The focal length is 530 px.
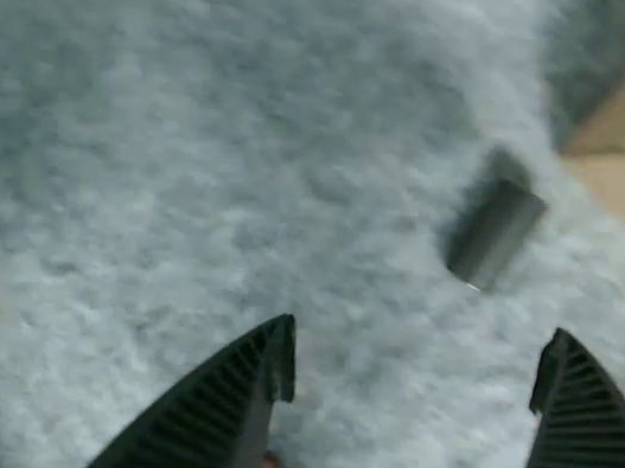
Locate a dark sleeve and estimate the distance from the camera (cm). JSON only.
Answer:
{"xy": [496, 234], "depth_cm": 16.4}

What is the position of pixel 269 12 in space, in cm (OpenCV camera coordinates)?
(-1.4, -7.3, 17.6)

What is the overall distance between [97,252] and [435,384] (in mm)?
125

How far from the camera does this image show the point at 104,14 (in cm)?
18.2

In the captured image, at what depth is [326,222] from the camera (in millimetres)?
180

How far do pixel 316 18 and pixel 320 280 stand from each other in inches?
3.41

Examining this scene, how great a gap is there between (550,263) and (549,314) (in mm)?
17

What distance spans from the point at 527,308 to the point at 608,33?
0.302 ft

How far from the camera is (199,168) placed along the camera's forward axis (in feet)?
0.600

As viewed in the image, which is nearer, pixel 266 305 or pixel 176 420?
pixel 176 420

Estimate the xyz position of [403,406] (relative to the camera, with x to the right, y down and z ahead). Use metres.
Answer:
(0.031, 0.060, 0.183)

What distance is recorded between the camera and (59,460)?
197 mm

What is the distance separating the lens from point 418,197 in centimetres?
17.7

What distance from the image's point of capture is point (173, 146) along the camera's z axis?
183 mm

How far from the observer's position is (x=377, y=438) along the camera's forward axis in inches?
7.28

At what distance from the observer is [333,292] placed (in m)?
0.182

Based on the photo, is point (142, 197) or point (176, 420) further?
point (142, 197)
